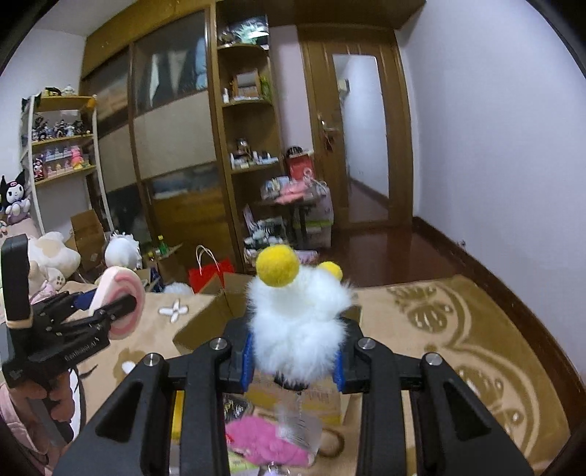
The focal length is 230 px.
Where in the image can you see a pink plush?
(264, 439)

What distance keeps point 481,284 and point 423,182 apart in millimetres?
1065

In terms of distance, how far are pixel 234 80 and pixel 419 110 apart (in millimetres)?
1519

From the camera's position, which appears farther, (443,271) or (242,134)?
(242,134)

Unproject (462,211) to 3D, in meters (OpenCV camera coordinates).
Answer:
(1.166, -0.220, 1.212)

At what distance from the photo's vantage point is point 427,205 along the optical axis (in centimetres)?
172.0

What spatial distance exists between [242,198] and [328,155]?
2.736 feet

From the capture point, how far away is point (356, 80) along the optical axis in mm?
1527

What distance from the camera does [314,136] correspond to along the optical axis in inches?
67.38

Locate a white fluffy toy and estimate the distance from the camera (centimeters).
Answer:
[297, 322], 8.6 centimeters

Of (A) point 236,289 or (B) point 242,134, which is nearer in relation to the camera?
(A) point 236,289

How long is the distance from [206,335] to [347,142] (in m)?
1.886

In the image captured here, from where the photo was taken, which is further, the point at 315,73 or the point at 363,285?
the point at 315,73

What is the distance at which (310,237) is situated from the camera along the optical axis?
5.335 feet

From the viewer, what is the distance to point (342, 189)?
1.902 meters

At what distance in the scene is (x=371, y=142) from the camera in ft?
5.758

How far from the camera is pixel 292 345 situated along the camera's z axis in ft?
0.270

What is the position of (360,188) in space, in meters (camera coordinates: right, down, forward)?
(0.618, -0.497, 1.943)

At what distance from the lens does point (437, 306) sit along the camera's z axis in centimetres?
39.2
